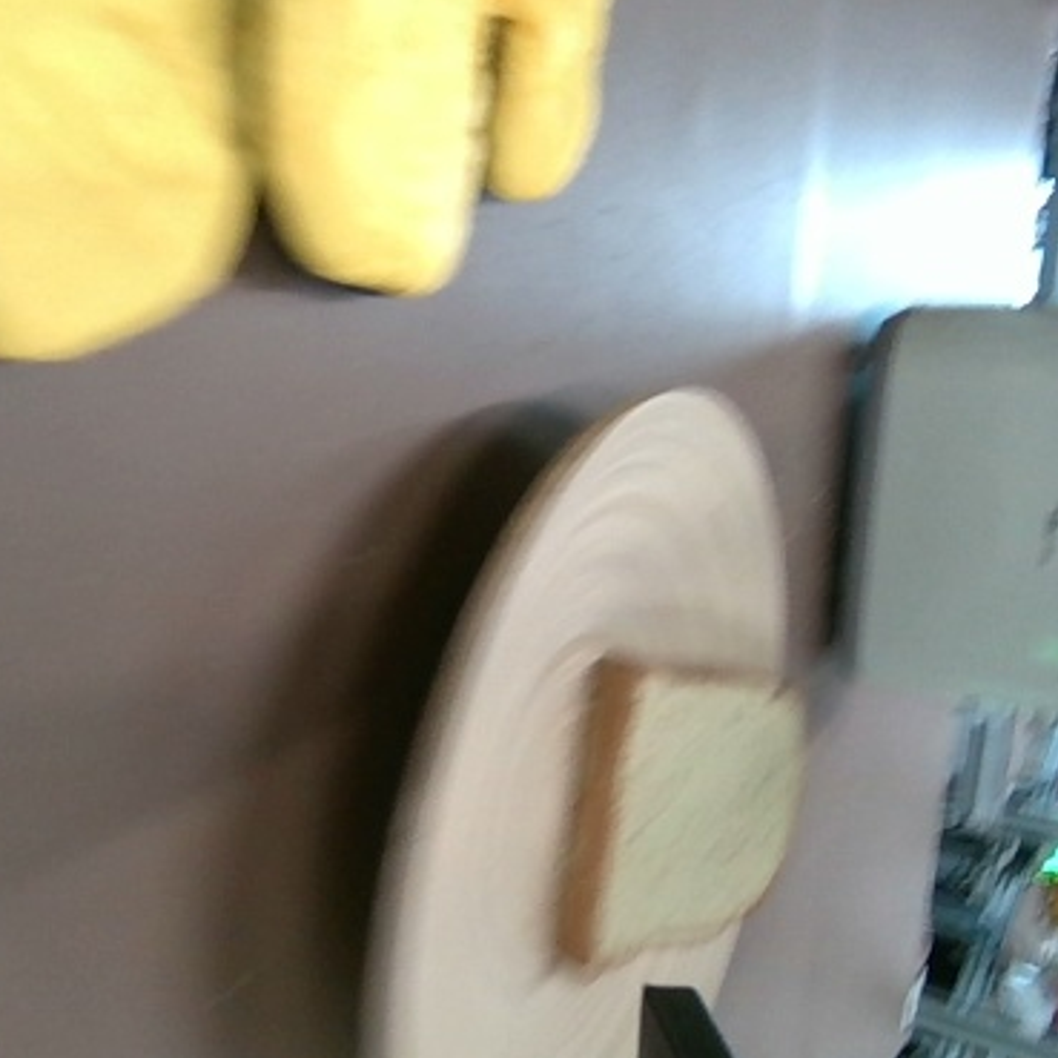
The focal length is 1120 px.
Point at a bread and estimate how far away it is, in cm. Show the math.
Pixel: (695, 755)
Opposite edges: (666, 944), (704, 675)
Size in the image = √((704 − 666)² + (944 − 675)²) = 272 px
Actual size ≈ 10.8 cm
Distance from the camera = focal length × actual size / size in the image = 1120 × 10.8 / 272 = 44.5 cm
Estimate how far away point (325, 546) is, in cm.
28.9
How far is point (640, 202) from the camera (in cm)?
40.4
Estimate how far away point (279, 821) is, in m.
0.291
